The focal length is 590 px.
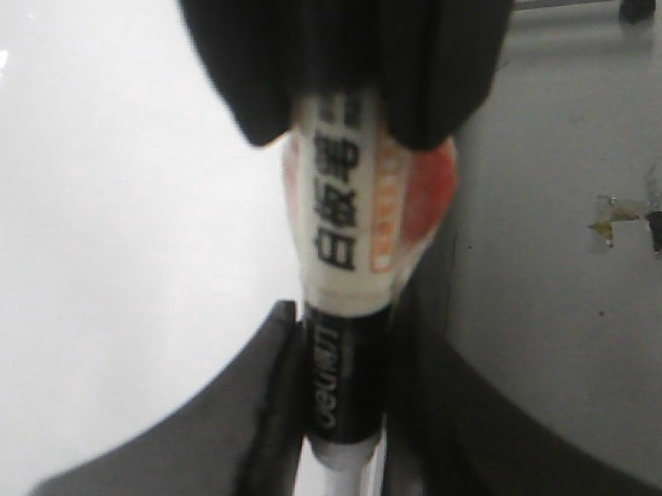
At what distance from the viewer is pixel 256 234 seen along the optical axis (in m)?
0.35

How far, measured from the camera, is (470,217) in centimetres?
112.0

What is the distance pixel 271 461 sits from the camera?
0.07 meters

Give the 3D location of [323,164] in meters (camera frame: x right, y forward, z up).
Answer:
(-0.001, 0.075, 0.011)

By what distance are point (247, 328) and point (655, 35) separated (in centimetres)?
104.1

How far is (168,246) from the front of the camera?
1.066 ft

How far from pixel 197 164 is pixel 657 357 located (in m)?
0.85

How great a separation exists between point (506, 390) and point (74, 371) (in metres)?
0.85

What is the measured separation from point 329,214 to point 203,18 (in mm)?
30

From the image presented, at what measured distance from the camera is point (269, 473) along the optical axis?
2.73 inches

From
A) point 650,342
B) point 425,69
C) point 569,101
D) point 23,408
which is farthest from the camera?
point 569,101

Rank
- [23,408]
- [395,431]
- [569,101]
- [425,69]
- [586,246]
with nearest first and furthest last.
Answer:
[425,69], [395,431], [23,408], [586,246], [569,101]

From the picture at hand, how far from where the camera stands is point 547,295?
3.343 feet

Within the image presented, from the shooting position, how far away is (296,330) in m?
0.11

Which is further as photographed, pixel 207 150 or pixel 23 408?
pixel 207 150

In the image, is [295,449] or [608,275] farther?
[608,275]

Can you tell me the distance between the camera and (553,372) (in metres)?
0.98

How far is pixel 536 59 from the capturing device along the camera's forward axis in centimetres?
114.2

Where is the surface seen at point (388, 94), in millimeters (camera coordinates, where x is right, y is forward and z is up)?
(6, 64, 17)

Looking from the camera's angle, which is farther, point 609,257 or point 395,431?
point 609,257

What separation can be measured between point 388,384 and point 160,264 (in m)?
0.24

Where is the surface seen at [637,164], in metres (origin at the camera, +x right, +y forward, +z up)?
(0.531, 1.011, 0.144)

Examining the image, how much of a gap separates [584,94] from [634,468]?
2.104ft
